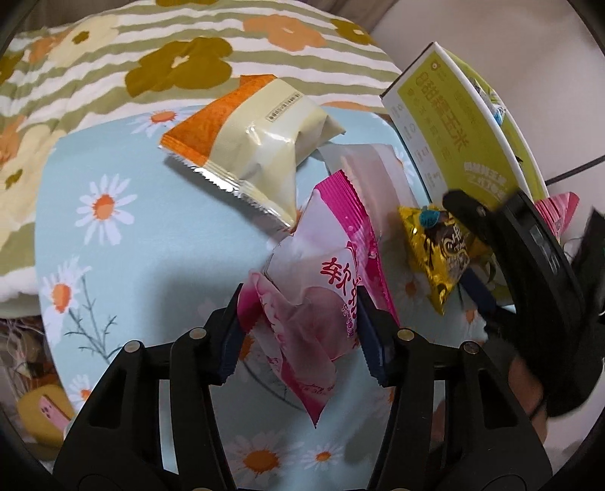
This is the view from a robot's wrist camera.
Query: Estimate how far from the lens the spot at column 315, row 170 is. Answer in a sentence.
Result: The camera sees the spot at column 315, row 170 at a depth of 19.7 cm.
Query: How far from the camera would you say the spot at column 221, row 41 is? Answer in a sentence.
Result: Relative to the camera, the spot at column 221, row 41 sits at a depth of 44.9 cm.
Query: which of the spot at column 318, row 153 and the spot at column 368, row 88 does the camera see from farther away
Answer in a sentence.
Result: Of the spot at column 318, row 153 and the spot at column 368, row 88, the one with the larger depth is the spot at column 368, row 88.
